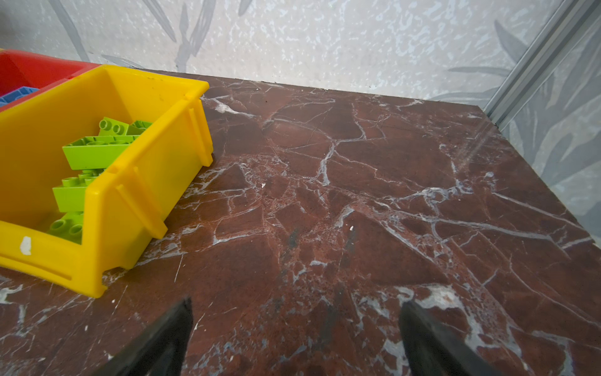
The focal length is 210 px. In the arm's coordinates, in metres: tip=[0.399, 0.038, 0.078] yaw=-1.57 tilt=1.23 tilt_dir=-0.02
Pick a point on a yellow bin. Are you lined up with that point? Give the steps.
Yellow bin: at (132, 196)
Going straight down, the gripper lands at: (285, 343)
Error right in the image ≈ -0.105 m
Error up in the image ≈ 0.068 m
Image right, in the arm's axes = (cos(yaw), sin(yaw)) = (cos(-1.57), sin(-1.57)) = (0.001, -1.000)
Image up, in the arm's axes = (-sin(yaw), cos(yaw)) = (1.000, 0.001)
Move = error right × image right + error up × image up = -0.105 × (0.001, -1.000) + 0.068 × (1.000, 0.001) = (0.068, 0.105) m
Target = tip + move = (0.399, 0.038) + (0.068, 0.105) = (0.467, 0.143) m
Distance to move = √(0.068² + 0.105²) = 0.125 m
Lined up (within 0.02 m)? 0.125 ≥ 0.02, so no
